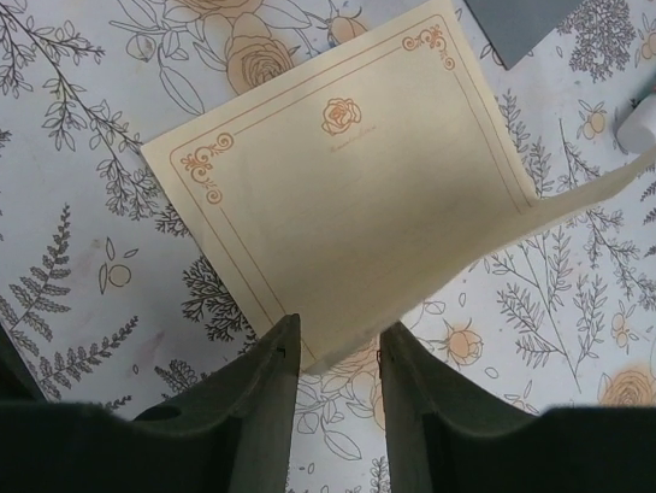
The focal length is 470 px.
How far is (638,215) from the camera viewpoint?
247mm

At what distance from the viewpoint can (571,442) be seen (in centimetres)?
3.3

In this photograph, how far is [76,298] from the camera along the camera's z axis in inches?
6.31

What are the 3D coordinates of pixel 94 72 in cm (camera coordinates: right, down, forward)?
(-7.8, -5.8, 16.1)

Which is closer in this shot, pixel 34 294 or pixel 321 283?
pixel 34 294

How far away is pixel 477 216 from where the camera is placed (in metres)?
0.213

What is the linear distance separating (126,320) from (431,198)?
0.427ft

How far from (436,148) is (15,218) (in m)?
0.160

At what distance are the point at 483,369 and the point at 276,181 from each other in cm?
12.8

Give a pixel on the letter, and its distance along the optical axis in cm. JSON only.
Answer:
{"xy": [343, 187], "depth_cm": 19.1}

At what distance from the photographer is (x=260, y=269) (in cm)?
18.1

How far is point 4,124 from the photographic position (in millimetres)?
153

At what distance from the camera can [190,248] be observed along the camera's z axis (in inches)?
6.78

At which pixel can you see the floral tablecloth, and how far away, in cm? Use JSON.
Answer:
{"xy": [68, 115], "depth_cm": 15.9}

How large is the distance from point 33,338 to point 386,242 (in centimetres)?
13.3

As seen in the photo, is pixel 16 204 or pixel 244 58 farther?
pixel 244 58

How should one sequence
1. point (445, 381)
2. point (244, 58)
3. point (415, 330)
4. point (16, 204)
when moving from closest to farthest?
point (445, 381) < point (16, 204) < point (244, 58) < point (415, 330)

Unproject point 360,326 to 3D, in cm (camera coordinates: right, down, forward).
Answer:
(1.3, 3.3, 19.3)

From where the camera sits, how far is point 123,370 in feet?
0.543
